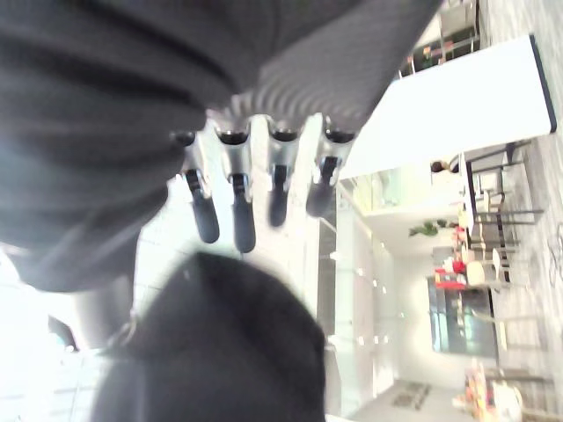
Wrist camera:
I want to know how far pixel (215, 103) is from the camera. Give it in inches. I'd estimate 2.4 in.
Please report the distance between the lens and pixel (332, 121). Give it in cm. Looks like 9.7 cm.
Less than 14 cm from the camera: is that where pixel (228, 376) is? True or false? True
